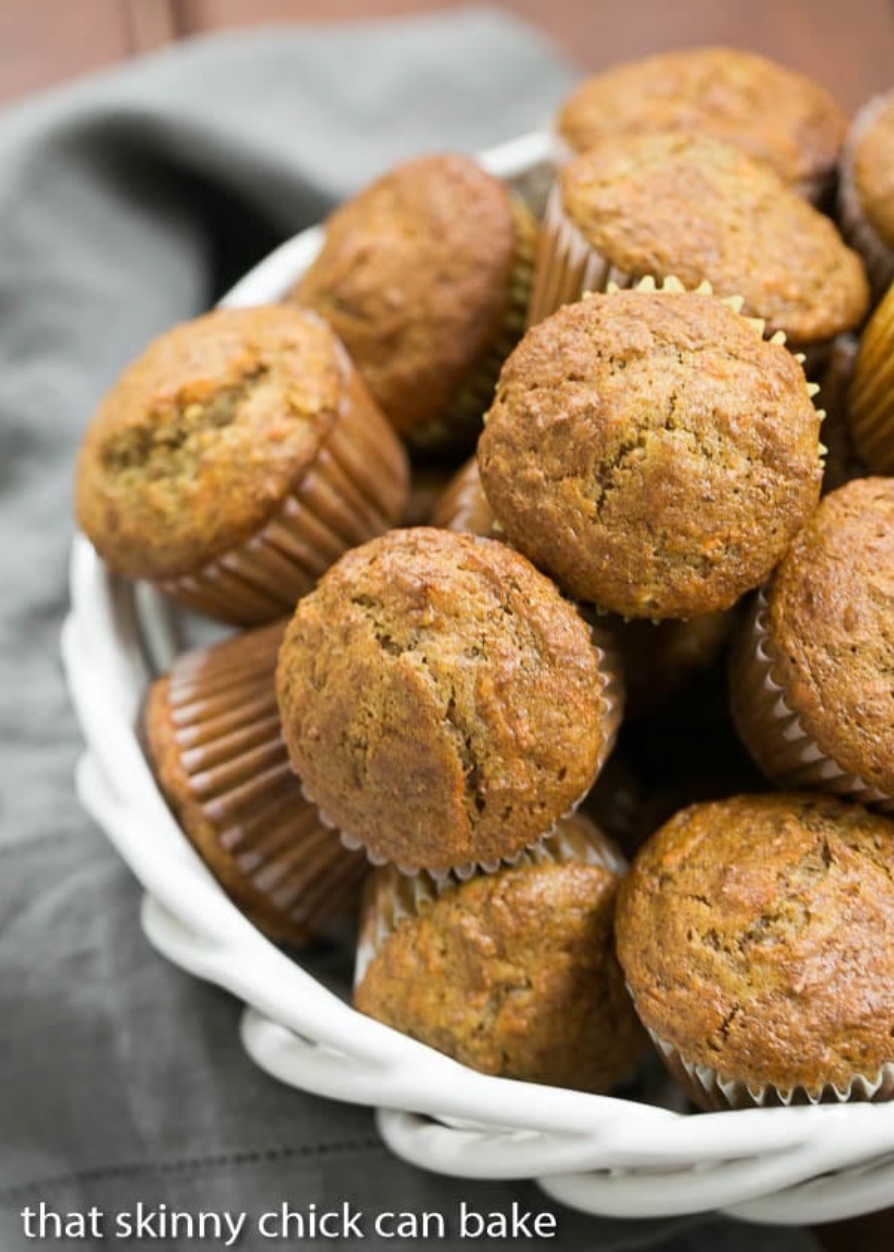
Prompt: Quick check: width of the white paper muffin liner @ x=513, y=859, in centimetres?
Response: 6.1 cm.

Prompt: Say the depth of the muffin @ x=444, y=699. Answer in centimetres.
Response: 36.7 cm.

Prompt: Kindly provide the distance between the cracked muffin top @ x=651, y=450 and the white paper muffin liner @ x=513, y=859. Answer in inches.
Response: 3.5 in.

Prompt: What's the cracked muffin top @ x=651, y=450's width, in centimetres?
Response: 6.3 cm.

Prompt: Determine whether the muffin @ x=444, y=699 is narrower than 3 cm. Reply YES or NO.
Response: NO.

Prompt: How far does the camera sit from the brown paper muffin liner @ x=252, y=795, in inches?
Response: 16.8 in.

